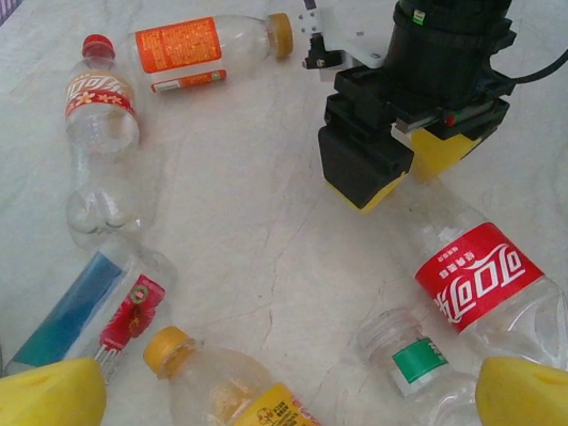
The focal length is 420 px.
Input: Which image direction, left or right, takes a centred tool toward the green-labelled bottle at (421, 363)?
Output: right
Input: Suppose the red-labelled bottle at (479, 274) gets flicked horizontally so it crosses the whole picture before leaving. Does it go left or right?
Output: left
Input: To protect a centred gripper from the green-labelled bottle at (421, 363), on which side should a bumper pad go, right or left?
Output: right
Input: Would pushing the red-labelled bottle at (479, 274) toward the gripper mean moving it leftward in the camera's view?
Output: yes
